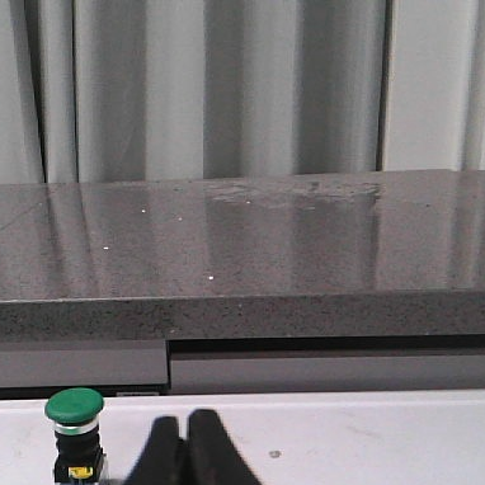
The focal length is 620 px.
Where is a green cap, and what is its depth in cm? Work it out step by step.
Position in the image: (74, 405)
Edges: (46, 412), (102, 399)
Size in pixels = sqrt((102 - 46)^2 + (412 - 399)^2) = 57 px
True size: about 3.7 cm
Depth = focal length * true size / size in pixels = 620 * 3.7 / 57 = 40.2 cm
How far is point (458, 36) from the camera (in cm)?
103.7
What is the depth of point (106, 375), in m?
0.570
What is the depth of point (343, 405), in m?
0.545
